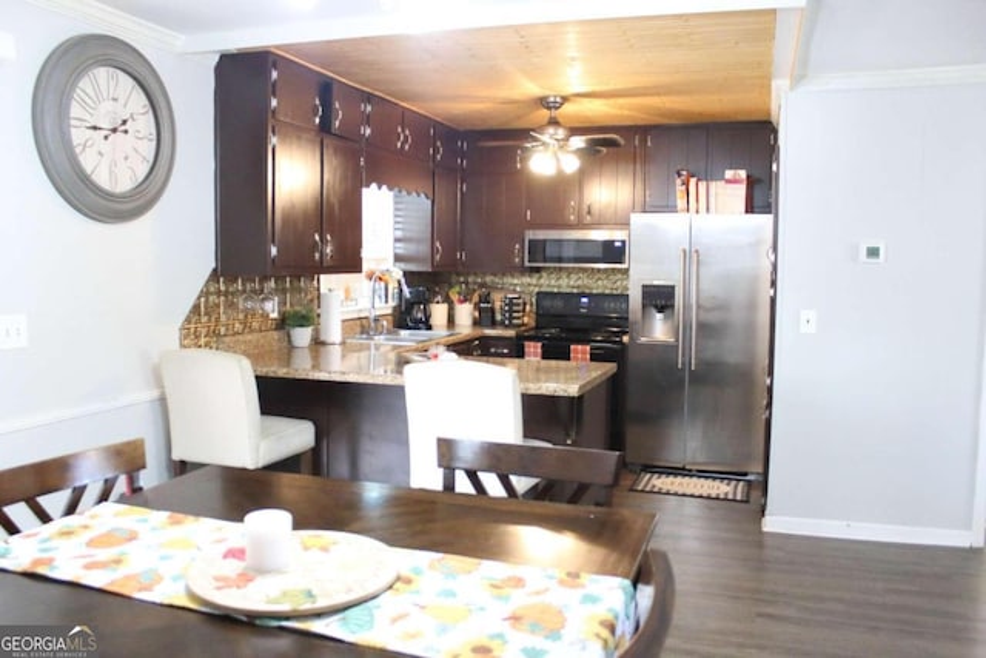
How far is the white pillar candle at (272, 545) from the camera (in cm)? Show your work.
Edge pixels: (268, 508), (268, 573)
Physical size ≈ 11.7 cm
Size in pixels = 573 − 508 = 65 px
Focal length ≈ 850 px
Depth = focal length × physical size / size in pixels = 850 × 11.7 / 65 = 153.0 cm
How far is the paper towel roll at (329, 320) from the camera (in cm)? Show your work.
Edge pixels: (330, 290), (330, 345)
Physical size ≈ 31.8 cm
Size in pixels = 345 − 290 = 55 px
Depth = focal length × physical size / size in pixels = 850 × 31.8 / 55 = 491.5 cm
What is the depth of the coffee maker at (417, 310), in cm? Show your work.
Edge pixels: (415, 287), (415, 329)
Physical size ≈ 31.0 cm
Size in pixels = 329 − 287 = 42 px
Depth = focal length × physical size / size in pixels = 850 × 31.0 / 42 = 627.4 cm
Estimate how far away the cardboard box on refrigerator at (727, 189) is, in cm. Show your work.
Edge pixels: (729, 169), (729, 214)
Physical size ≈ 29.3 cm
Size in pixels = 214 − 169 = 45 px
Depth = focal length × physical size / size in pixels = 850 × 29.3 / 45 = 553.4 cm
